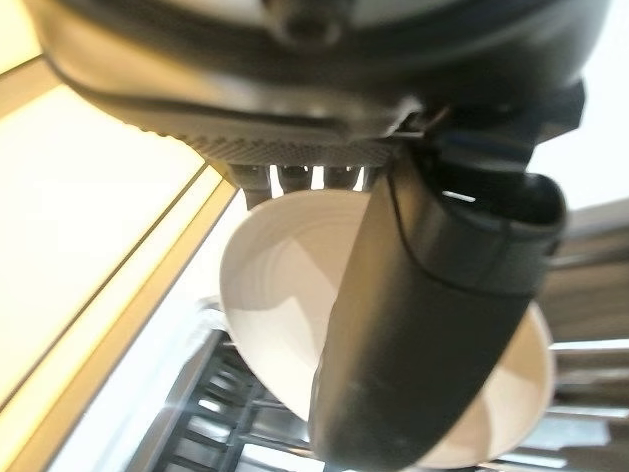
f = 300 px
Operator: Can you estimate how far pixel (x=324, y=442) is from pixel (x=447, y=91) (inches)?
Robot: 3.7 inches
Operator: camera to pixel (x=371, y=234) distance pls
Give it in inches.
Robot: 2.6 inches
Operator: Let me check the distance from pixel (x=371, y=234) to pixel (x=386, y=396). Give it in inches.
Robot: 1.4 inches
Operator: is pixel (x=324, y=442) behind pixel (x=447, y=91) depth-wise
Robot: yes
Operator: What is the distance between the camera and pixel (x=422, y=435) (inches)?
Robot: 2.8 inches
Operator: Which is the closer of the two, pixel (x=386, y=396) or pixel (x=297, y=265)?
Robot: pixel (x=386, y=396)
